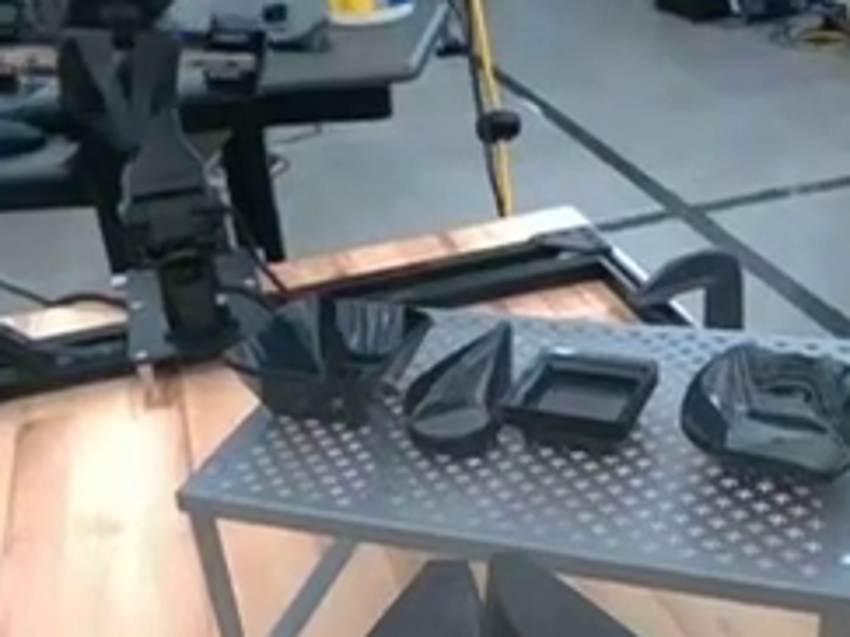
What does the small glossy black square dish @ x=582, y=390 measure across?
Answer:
Just about 6.5 cm.
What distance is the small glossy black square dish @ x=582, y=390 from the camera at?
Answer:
Around 56.3 cm.
